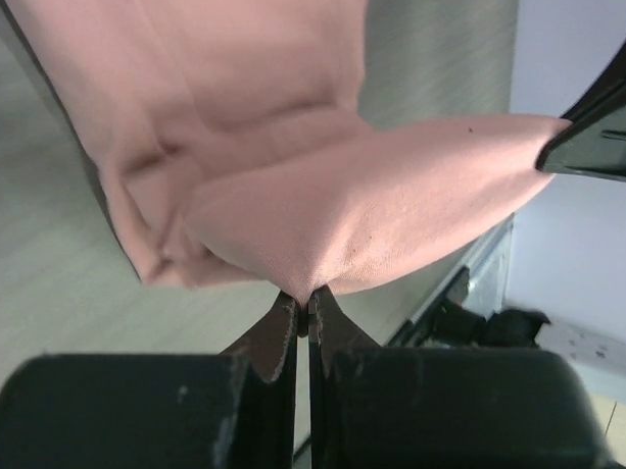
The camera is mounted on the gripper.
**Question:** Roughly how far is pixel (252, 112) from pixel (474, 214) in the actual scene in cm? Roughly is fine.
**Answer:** 15cm or so.

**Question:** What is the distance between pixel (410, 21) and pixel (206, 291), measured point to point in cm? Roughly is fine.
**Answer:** Roughly 30cm in a straight line.

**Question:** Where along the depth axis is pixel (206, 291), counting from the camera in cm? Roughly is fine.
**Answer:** 28cm, roughly.

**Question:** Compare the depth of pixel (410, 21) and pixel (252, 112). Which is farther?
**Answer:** That's pixel (410, 21).

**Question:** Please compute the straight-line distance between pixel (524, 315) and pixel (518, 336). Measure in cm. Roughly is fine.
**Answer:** About 4cm apart.

